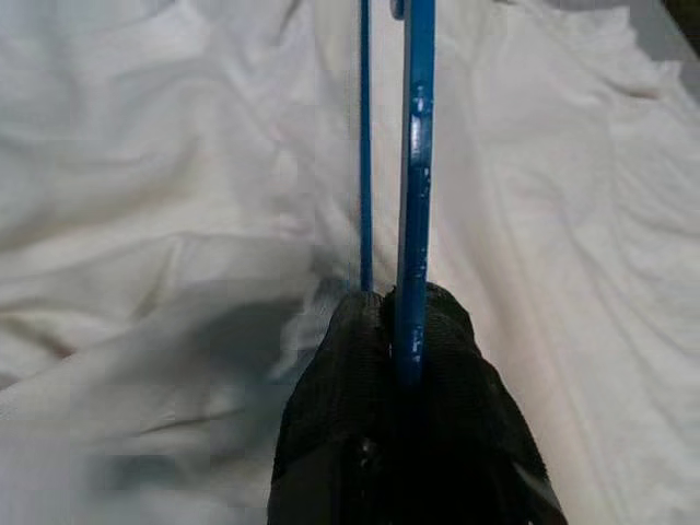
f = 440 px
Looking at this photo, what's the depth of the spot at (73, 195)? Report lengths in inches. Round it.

4 inches.

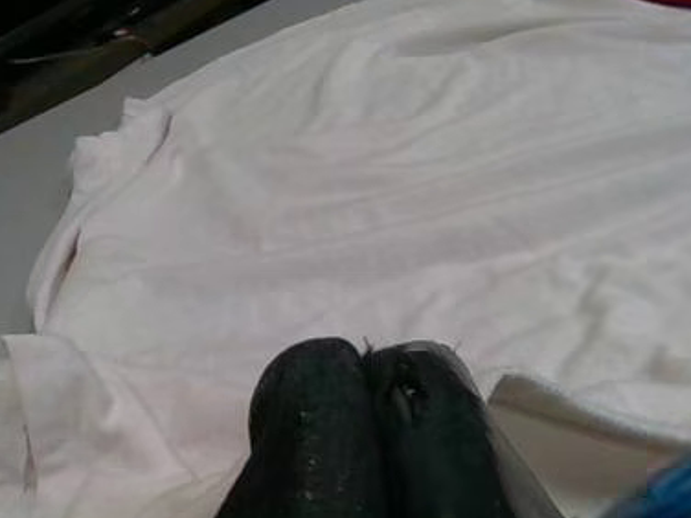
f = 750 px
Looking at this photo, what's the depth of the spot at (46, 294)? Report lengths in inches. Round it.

14 inches.

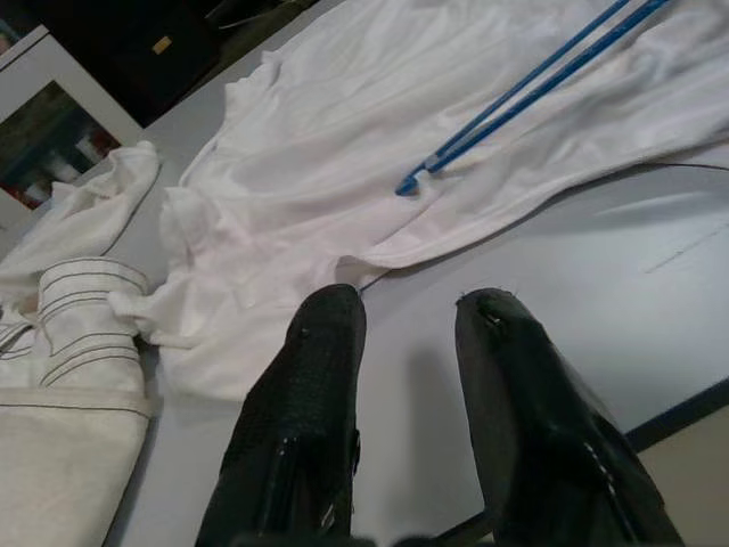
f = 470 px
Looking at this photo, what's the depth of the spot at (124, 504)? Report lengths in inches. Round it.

8 inches.

